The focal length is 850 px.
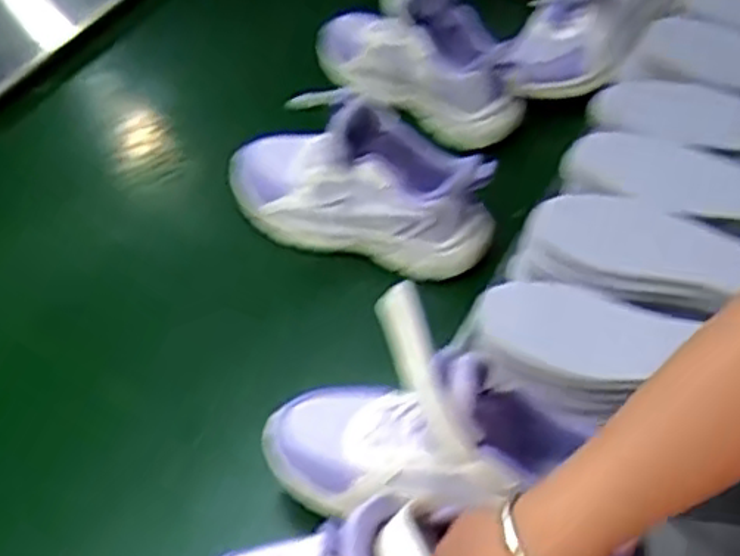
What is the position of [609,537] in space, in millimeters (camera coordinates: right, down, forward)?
(108, 117, 386)

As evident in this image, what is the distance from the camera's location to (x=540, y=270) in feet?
2.10

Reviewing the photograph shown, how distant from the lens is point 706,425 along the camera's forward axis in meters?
0.36

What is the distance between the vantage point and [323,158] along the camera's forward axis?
727mm

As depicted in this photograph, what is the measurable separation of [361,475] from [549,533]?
166 mm

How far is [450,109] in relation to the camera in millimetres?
849

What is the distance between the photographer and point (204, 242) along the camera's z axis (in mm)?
797

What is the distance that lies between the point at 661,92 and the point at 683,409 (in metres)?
0.49

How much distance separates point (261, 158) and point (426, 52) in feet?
0.63

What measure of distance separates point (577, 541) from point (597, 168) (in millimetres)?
415

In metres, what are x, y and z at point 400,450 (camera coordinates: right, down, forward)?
(0.018, 0.104, 0.513)

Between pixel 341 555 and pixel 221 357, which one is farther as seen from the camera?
pixel 221 357

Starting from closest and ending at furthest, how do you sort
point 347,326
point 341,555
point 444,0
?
point 341,555 → point 347,326 → point 444,0

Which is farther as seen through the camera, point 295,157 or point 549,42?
point 549,42

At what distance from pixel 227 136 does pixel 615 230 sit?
1084 mm

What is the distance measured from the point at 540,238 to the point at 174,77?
44.23 inches

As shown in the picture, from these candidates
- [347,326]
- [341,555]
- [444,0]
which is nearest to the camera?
[341,555]

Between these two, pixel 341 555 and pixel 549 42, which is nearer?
pixel 341 555

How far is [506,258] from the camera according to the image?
0.67 m

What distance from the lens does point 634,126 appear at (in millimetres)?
764

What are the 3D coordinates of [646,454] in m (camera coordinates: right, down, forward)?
(0.120, 0.077, 0.373)

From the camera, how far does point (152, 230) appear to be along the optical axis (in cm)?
81.0

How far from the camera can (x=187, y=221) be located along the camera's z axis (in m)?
0.81
